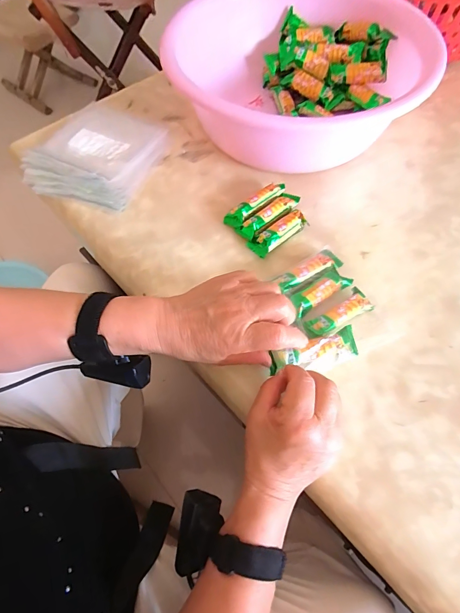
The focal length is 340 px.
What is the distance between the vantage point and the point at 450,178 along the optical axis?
511 millimetres

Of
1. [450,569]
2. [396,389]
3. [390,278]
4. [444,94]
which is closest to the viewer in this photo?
[450,569]

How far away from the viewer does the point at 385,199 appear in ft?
1.609

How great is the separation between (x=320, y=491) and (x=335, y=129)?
386 mm

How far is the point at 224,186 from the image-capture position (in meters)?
0.495

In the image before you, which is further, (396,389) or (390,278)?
(390,278)

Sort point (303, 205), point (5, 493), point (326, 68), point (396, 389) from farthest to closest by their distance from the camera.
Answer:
point (326, 68), point (303, 205), point (396, 389), point (5, 493)

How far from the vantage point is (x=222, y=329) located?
0.287 m

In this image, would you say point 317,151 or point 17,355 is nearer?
point 17,355

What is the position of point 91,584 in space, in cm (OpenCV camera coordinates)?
(-10.1, 20.1, 22.0)

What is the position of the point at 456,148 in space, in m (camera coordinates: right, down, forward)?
(0.329, -0.222, 0.544)

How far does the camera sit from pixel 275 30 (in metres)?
0.607

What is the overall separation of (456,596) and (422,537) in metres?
0.045

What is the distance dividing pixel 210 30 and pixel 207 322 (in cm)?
48.6

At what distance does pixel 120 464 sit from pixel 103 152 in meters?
0.432

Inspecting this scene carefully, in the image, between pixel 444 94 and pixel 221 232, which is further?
pixel 444 94

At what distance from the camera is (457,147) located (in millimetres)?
548

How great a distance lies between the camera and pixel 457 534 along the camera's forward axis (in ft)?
0.895

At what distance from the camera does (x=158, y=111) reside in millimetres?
578

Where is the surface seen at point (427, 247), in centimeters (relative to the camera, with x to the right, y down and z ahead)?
(24.5, -6.8, 44.5)

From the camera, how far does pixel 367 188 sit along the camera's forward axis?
0.500 m

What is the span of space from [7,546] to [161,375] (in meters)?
0.656

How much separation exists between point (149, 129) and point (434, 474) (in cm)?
56.9
